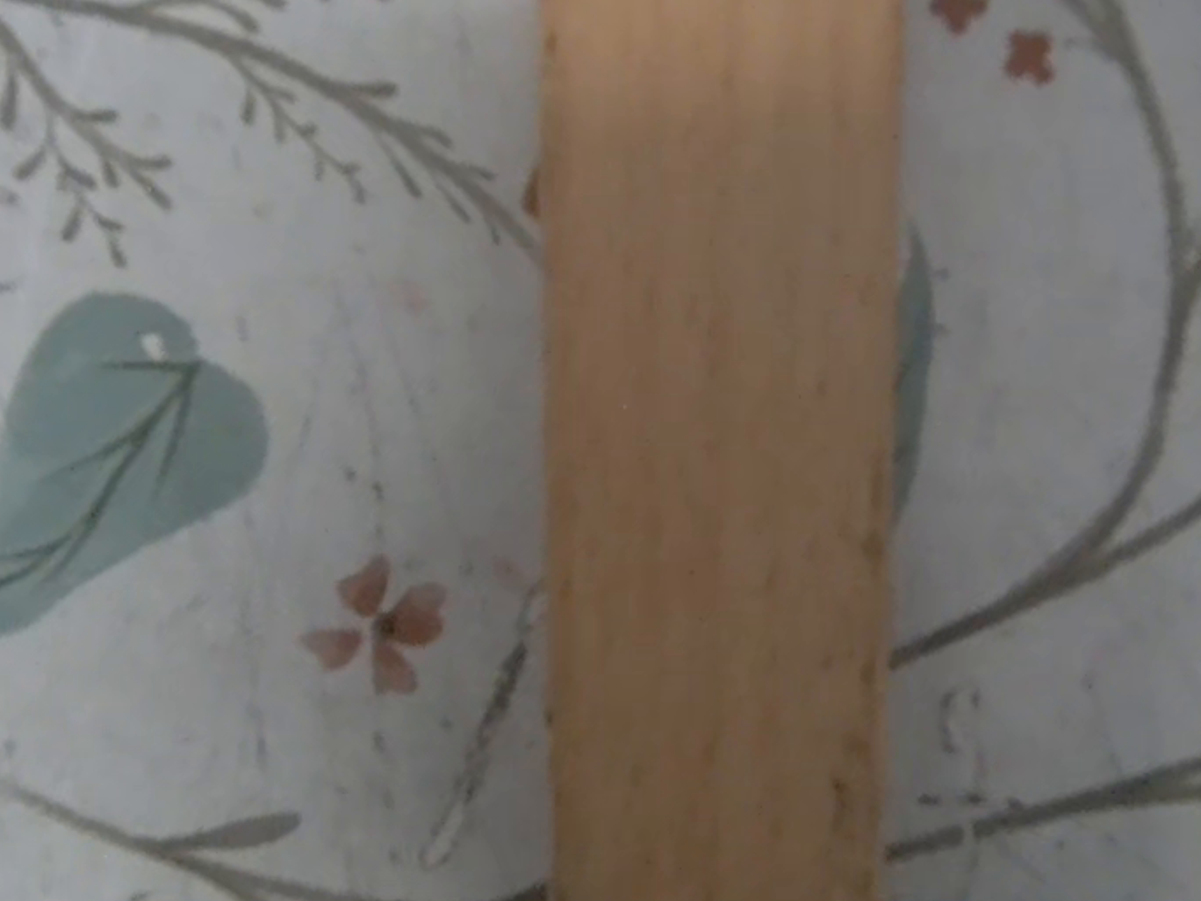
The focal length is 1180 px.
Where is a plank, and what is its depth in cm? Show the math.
Position in the image: (720, 385)
Opposite edges: (547, 489), (891, 493)
Apparent size = sqrt((891 - 547)^2 + (493 - 489)^2) = 344 px
True size ≈ 2.4 cm
Distance = focal length * true size / apparent size = 1180 * 2.4 / 344 = 8.2 cm
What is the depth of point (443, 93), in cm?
9.5
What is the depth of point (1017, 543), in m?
0.098
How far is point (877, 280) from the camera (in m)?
0.082
